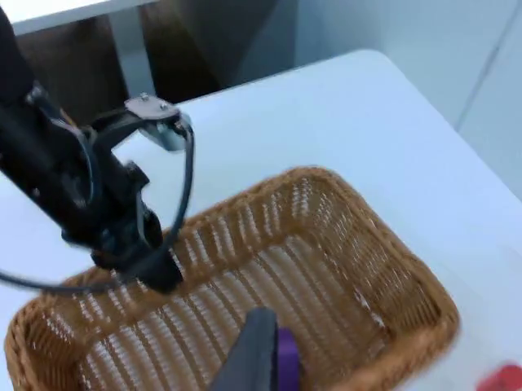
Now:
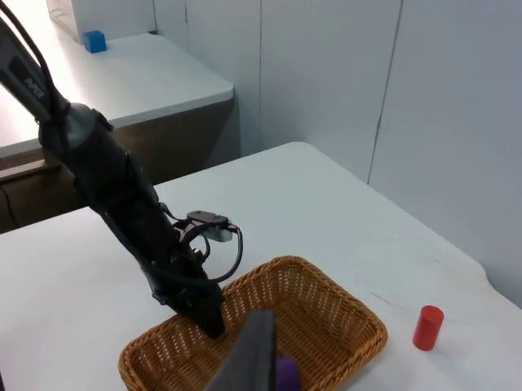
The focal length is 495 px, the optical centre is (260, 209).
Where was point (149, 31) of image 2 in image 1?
out of view
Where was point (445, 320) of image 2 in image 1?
out of view
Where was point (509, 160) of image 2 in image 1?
out of view
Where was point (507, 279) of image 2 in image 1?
out of view
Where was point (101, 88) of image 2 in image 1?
out of view
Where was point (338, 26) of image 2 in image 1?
out of view
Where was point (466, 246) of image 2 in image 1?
out of view
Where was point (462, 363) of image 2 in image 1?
out of view
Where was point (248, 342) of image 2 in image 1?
on the gripper
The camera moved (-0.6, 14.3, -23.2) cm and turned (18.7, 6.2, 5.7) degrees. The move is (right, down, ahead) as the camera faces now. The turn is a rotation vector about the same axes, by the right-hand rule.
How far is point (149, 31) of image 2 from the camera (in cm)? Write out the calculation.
Match in image 1: out of view, so can't triangulate
Depth by eye ≈ 173.6 cm
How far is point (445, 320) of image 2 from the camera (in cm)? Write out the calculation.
Match in image 1: out of view, so can't triangulate
Depth by eye ≈ 72.7 cm
